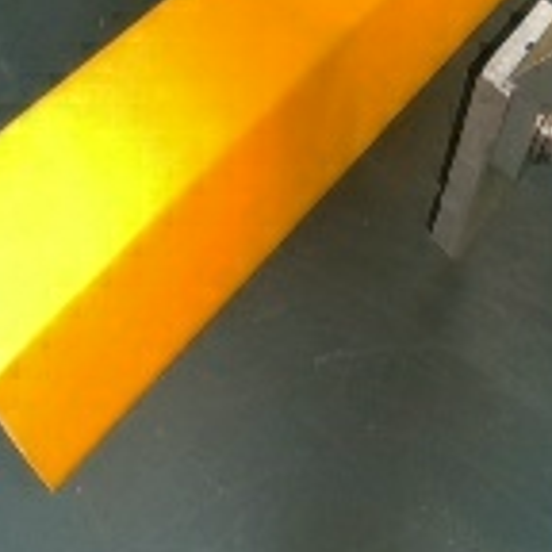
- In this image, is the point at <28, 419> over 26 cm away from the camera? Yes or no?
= No
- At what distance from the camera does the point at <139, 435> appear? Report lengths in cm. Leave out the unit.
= 13.2
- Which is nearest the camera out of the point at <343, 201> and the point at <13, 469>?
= point at <13, 469>
